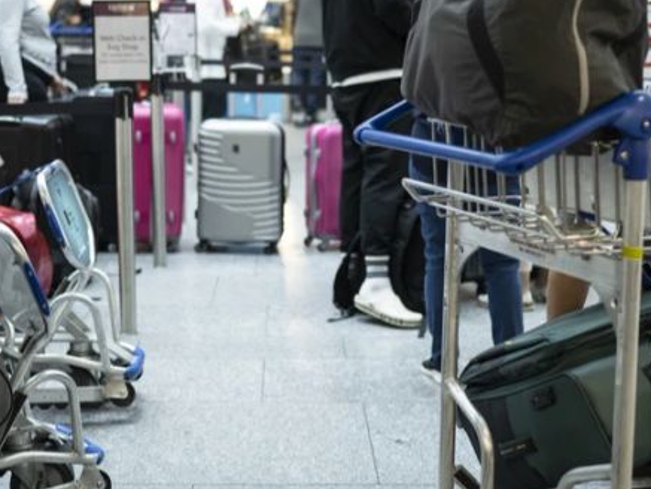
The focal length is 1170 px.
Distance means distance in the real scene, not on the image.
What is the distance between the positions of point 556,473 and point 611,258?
0.57 metres

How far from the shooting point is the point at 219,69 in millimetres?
10004

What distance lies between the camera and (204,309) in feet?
16.5

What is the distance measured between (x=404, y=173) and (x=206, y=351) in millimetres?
1039

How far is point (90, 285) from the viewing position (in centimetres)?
535

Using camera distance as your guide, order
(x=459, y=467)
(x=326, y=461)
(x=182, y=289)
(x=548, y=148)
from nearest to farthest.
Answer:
1. (x=548, y=148)
2. (x=459, y=467)
3. (x=326, y=461)
4. (x=182, y=289)

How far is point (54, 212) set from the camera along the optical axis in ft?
11.7

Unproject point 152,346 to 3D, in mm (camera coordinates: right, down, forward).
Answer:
(-657, 387, 4440)

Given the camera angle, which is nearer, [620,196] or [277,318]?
[620,196]

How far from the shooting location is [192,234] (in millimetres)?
6810

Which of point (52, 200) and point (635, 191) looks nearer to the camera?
point (635, 191)

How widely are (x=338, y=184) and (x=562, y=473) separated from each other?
160 inches

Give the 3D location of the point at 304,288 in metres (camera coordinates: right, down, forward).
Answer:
(-0.10, 0.20, 5.44)

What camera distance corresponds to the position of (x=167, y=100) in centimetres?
874

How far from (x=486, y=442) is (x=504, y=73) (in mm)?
754

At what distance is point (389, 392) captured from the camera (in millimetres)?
3913

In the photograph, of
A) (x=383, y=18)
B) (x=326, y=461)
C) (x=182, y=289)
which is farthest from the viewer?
(x=182, y=289)

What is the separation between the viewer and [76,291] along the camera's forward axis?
143 inches

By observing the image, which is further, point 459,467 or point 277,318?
point 277,318

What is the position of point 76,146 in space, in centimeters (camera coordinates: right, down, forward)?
(-130, -51, 605)

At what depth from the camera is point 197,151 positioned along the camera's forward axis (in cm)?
641

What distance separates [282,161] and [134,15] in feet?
4.65

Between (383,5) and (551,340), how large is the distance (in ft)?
7.90
